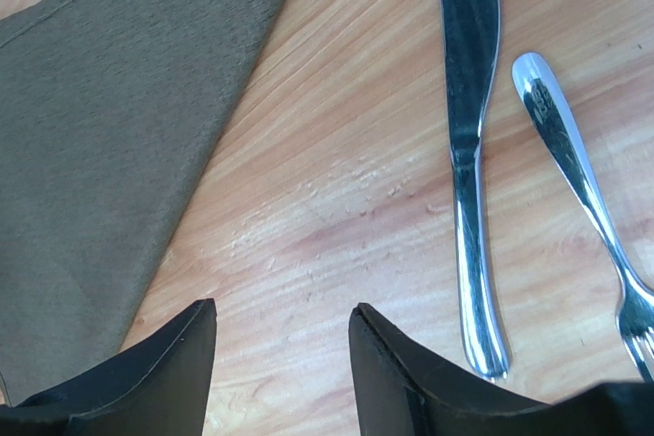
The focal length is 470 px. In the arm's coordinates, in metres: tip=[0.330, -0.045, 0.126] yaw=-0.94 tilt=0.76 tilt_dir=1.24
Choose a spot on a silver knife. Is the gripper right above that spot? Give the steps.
Silver knife: pixel (471, 26)
Where the gripper would land: (383, 237)
Offset right in the picture ≈ 0.035 m
Offset up in the picture ≈ 0.096 m
Picture right, in the arm's axes = (cos(yaw), sin(yaw)) = (cos(-0.94), sin(-0.94)) = (0.590, -0.808)
Picture up, in the arm's axes = (-sin(yaw), cos(yaw)) = (0.808, 0.590)
Move = offset right × picture right + offset up × picture up = 0.035 × (0.590, -0.808) + 0.096 × (0.808, 0.590) = (0.098, 0.028) m
Target = tip + move = (0.330, -0.045) + (0.098, 0.028) = (0.428, -0.017) m
Distance to move = √(0.098² + 0.028²) = 0.102 m
Lined up (within 0.02 m)? 0.102 ≥ 0.02, so no
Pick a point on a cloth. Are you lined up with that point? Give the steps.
Cloth: pixel (62, 114)
Where the gripper would land: (383, 237)
Offset right in the picture ≈ -0.235 m
Offset up in the picture ≈ 0.066 m
Picture right, in the arm's axes = (cos(yaw), sin(yaw)) = (cos(-0.94), sin(-0.94)) = (0.590, -0.808)
Picture up, in the arm's axes = (-sin(yaw), cos(yaw)) = (0.808, 0.590)
Move = offset right × picture right + offset up × picture up = -0.235 × (0.590, -0.808) + 0.066 × (0.808, 0.590) = (-0.085, 0.229) m
Target = tip + move = (0.330, -0.045) + (-0.085, 0.229) = (0.245, 0.184) m
Distance to move = √((-0.085)² + 0.229²) = 0.244 m
Lined up (within 0.02 m)? 0.244 ≥ 0.02, so no
